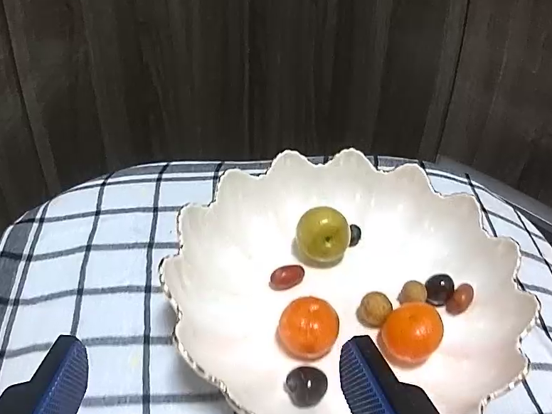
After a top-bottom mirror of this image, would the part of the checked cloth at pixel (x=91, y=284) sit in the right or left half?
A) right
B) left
B
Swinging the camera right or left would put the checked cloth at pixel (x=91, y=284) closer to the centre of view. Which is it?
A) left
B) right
A
